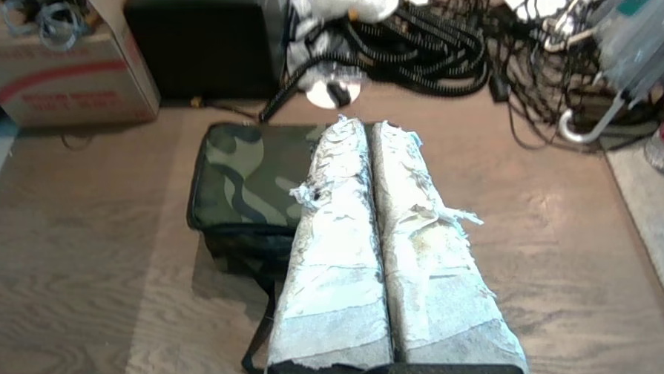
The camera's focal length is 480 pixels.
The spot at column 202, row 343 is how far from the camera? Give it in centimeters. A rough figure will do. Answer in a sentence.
From the lens, the spot at column 202, row 343 is about 75 cm away.
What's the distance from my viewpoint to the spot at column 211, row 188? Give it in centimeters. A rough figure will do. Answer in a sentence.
The camera is separated from the spot at column 211, row 188 by 69 cm.
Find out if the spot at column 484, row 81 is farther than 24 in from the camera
Yes.
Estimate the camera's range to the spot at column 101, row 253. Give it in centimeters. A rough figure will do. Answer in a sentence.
The estimated depth of the spot at column 101, row 253 from the camera is 84 cm.
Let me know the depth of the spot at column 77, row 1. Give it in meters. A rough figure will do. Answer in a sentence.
The camera sees the spot at column 77, row 1 at a depth of 0.85 m.
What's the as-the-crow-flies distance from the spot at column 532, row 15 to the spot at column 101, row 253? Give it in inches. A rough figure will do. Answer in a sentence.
A straight line from the spot at column 532, row 15 to the spot at column 101, row 253 would be 39 in long.
